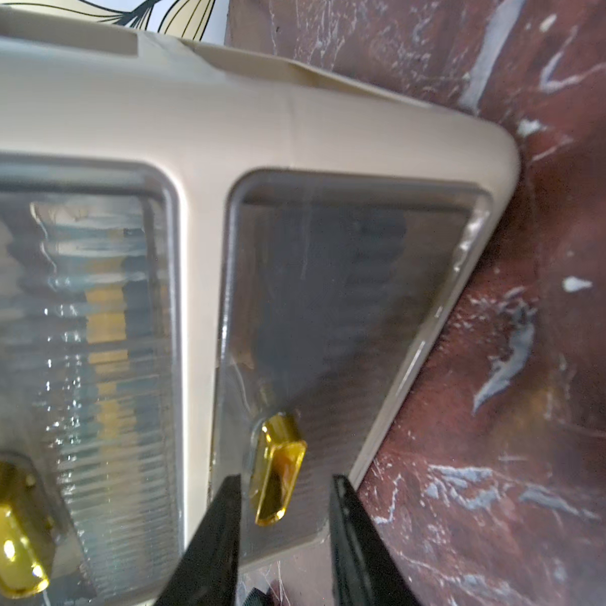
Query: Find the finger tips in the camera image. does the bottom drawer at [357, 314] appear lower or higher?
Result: higher
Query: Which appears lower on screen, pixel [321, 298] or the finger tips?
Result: the finger tips
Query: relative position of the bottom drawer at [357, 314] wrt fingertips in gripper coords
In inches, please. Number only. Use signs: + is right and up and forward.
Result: +0.8, +1.6, +0.8
